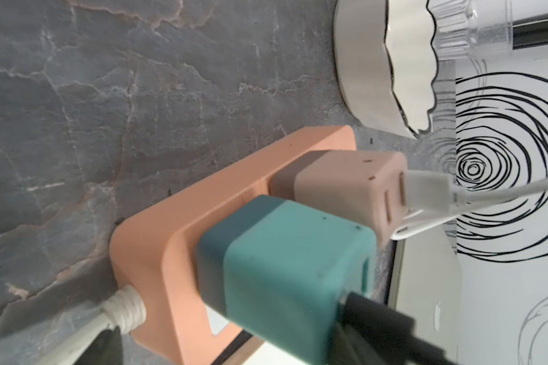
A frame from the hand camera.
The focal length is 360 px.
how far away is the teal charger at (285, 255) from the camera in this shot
10.2 cm.
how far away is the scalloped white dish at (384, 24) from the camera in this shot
23.2 cm.
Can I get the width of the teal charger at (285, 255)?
4.4 cm.
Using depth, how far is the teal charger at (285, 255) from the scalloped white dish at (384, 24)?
18.7 cm.
